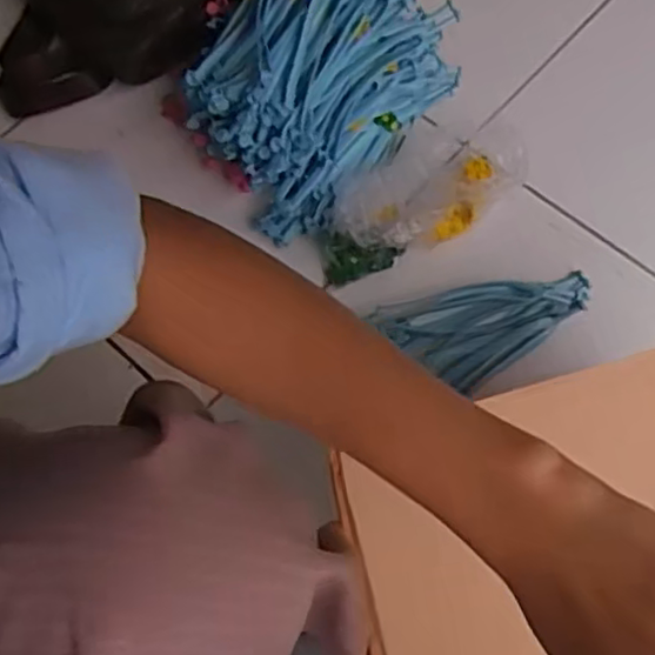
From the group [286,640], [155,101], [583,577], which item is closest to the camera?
[583,577]

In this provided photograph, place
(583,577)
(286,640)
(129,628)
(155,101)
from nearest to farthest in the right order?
1. (583,577)
2. (129,628)
3. (286,640)
4. (155,101)

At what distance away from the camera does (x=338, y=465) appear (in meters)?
0.44

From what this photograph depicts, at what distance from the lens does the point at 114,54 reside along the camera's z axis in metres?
0.82

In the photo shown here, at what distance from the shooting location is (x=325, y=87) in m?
0.71

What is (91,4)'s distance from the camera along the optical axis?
787 millimetres

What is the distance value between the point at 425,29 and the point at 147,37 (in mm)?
284

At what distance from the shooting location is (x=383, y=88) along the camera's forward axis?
0.73 meters

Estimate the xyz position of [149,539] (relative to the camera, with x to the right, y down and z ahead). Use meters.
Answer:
(-0.061, 0.073, 0.275)

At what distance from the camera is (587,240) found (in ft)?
2.43

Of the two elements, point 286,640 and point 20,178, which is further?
point 286,640

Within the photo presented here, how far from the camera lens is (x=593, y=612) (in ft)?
0.78

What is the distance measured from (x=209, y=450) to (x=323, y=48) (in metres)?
0.50

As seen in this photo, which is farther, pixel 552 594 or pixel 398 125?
pixel 398 125

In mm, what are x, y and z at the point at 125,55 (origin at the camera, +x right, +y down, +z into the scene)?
(-210, -284, 813)

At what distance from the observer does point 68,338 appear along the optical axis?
0.979 ft

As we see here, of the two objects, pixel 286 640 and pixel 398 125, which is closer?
pixel 286 640

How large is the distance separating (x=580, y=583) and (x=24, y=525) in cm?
19.2

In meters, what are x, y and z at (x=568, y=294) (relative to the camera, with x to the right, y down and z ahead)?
(0.228, -0.031, 0.715)

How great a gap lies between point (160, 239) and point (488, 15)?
0.93 metres

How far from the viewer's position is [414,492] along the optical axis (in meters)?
0.28

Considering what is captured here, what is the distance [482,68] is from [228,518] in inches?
39.80

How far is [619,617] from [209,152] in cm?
64.2
